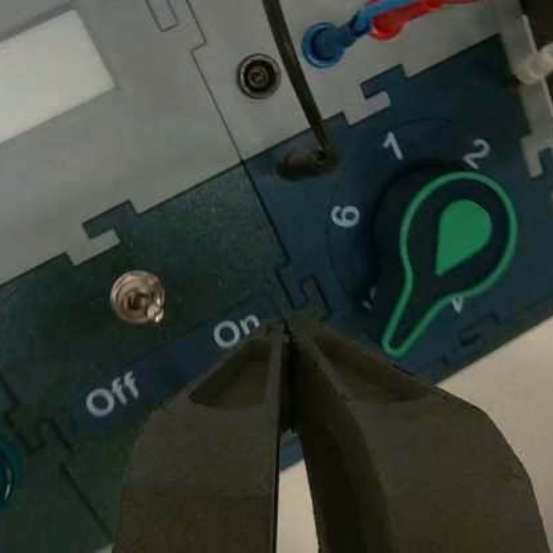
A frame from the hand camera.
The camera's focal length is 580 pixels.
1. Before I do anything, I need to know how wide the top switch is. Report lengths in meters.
0.017 metres.
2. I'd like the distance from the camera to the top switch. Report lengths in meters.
0.186 metres.
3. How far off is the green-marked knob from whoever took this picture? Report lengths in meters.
0.183 metres.
